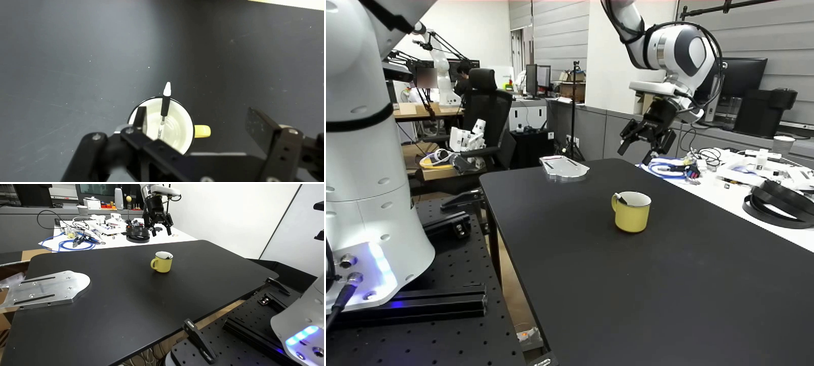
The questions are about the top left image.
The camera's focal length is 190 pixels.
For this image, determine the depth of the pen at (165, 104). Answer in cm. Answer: Roughly 26.6 centimetres.
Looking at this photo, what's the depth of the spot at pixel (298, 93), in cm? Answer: About 37.9 centimetres.
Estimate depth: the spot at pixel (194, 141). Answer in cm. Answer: Its depth is about 34.1 centimetres.
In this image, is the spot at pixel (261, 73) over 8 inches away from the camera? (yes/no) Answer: Yes.
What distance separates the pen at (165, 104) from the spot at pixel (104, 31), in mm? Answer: 241 millimetres
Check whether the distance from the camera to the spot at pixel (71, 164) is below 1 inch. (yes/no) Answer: No.
